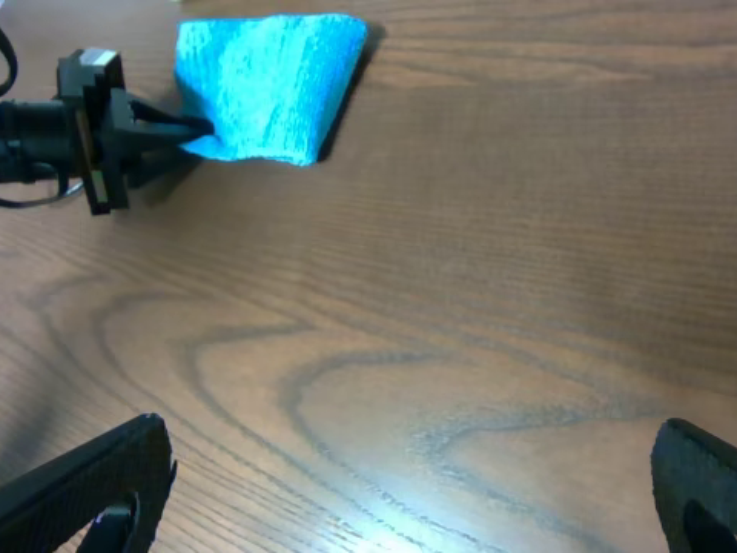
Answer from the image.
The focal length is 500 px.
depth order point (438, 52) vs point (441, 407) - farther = point (438, 52)
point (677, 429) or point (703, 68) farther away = point (703, 68)
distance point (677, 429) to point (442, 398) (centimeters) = 17.7
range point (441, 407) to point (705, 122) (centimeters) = 19.9
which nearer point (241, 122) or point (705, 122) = point (705, 122)
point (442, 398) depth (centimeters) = 25.5
